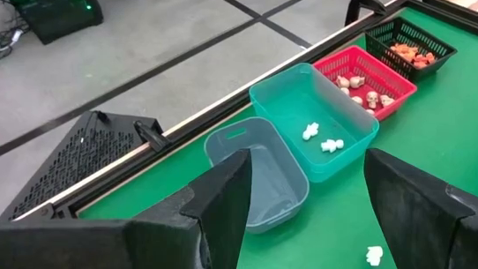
- does the grey bin at (x=280, y=182) fall within 0.5 m of gripper tips
A: Yes
B: No
- A
- I need the approach-axis distance from the fingertips to the teal bin at (x=298, y=100).
A: 0.414 m
B: 0.199 m
- A
